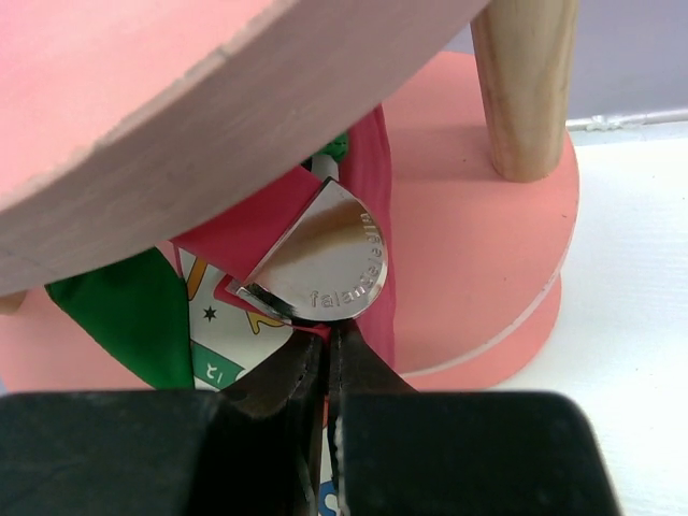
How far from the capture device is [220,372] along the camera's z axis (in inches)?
6.55

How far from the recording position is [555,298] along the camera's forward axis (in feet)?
1.06

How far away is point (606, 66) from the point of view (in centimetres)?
32.6

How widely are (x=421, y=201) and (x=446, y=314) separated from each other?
56mm

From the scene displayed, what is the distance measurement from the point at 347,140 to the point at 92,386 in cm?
22.4

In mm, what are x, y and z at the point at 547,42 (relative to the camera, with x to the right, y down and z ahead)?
(53, -57, 110)

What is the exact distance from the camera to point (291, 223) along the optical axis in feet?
0.37

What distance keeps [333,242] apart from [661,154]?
0.37 m

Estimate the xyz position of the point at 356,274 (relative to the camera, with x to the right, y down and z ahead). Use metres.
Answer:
(0.003, 0.004, 0.117)

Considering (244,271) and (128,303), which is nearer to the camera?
(244,271)

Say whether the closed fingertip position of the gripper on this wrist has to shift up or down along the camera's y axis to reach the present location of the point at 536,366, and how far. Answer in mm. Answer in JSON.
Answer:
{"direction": "down", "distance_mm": 64}

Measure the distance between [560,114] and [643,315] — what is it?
0.25 metres

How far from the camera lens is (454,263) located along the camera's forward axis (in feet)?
0.62

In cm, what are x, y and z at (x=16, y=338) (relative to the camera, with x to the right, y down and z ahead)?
(-23.1, 5.4, 29.5)

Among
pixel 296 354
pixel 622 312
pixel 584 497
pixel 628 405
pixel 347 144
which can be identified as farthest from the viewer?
pixel 622 312

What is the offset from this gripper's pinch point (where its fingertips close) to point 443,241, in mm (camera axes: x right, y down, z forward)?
(49, -28, 44)

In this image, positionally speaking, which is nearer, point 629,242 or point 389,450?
point 389,450

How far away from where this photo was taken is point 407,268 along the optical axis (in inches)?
7.71

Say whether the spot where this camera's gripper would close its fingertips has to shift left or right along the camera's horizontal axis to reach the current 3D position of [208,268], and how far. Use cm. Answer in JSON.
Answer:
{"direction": "left", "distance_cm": 4.9}

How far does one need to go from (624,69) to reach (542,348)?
0.23 metres

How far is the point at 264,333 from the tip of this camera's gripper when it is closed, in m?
0.03

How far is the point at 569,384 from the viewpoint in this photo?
324 mm

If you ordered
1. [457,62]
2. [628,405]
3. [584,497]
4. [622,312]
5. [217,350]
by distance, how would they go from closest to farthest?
[584,497] < [217,350] < [457,62] < [628,405] < [622,312]

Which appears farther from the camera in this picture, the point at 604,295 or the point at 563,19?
the point at 604,295

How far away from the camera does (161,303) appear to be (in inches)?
6.23

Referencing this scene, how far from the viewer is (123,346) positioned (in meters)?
0.15
